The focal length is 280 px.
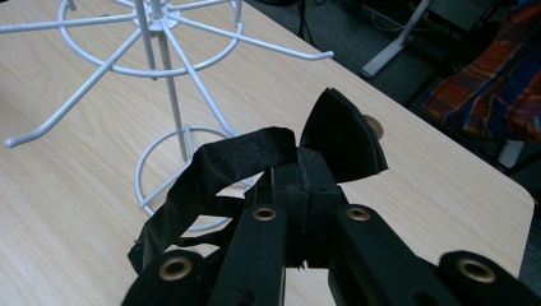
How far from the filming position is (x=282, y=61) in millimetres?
461

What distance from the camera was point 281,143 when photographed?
0.10 metres

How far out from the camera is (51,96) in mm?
361

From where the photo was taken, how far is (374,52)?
59.60 inches

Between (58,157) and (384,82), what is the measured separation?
1.39 m

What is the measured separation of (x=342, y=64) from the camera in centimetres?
143.2

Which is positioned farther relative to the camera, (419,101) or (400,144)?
(419,101)

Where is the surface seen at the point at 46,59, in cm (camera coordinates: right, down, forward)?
(-31.6, -13.2, 39.0)

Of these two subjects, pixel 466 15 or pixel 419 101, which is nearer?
pixel 419 101

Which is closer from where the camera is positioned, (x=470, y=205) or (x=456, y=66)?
(x=470, y=205)

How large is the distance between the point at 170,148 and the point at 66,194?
0.12 metres

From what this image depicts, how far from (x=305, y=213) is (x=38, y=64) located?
18.53 inches

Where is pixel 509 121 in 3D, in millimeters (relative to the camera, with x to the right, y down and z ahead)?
(699, -90, 802)

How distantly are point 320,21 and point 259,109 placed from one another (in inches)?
55.56

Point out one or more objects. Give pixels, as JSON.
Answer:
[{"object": "black fabric bow tie", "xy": [338, 135]}]

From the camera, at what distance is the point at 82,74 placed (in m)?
0.39

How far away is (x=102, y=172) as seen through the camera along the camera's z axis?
320mm

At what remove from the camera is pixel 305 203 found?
0.08 m
